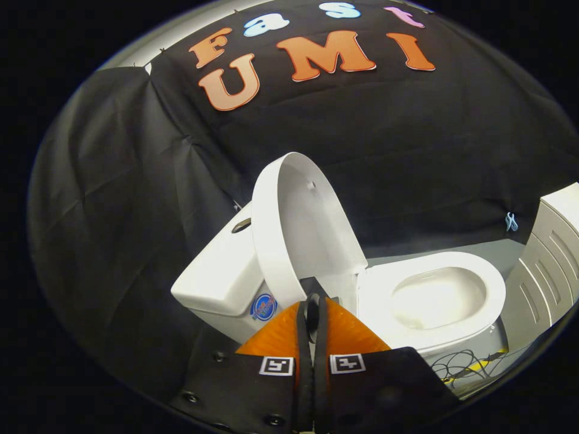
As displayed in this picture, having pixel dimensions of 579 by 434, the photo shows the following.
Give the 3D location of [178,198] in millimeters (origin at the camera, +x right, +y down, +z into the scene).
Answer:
(-549, -111, 865)

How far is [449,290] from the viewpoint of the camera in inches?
16.07

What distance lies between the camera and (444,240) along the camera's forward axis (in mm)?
920

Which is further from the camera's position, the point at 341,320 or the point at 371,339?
the point at 341,320

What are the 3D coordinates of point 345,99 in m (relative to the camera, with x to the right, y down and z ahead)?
(0.229, -0.603, 0.704)

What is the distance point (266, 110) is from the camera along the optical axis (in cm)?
82.7

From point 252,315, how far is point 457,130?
111.9cm

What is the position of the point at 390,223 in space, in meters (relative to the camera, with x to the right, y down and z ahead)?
(0.560, 0.037, 0.999)

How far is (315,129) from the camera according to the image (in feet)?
2.72

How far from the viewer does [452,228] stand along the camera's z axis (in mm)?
876

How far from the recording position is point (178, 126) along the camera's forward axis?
2.838ft

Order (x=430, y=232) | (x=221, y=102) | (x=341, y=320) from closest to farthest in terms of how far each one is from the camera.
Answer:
1. (x=341, y=320)
2. (x=221, y=102)
3. (x=430, y=232)

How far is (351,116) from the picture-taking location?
2.441 ft

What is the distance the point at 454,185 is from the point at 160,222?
1.46m

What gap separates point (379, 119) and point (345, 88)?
225 millimetres

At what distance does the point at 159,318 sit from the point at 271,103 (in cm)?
122.7

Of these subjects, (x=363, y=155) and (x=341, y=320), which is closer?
(x=341, y=320)

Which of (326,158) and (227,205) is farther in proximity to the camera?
(227,205)

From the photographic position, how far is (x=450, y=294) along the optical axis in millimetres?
399

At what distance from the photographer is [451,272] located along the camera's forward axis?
1.388 ft

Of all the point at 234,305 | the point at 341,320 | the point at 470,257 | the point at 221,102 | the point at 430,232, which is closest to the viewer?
the point at 341,320

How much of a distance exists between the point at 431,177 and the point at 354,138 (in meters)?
0.45

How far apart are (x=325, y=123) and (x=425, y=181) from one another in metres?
0.59
